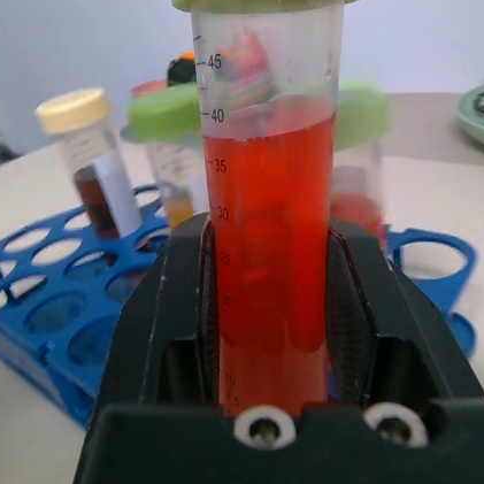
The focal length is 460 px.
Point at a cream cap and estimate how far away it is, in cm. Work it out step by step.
Pixel: (75, 110)
Endpoints: (39, 122), (107, 100)
Span in pixels = sqrt((107 - 39)^2 + (122 - 100)^2) = 71 px
Real span: about 3.3 cm
Depth = focal length * real span / span in pixels = 460 * 3.3 / 71 = 21.4 cm
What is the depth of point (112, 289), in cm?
20.4
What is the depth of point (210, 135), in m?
0.083
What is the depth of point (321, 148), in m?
0.083
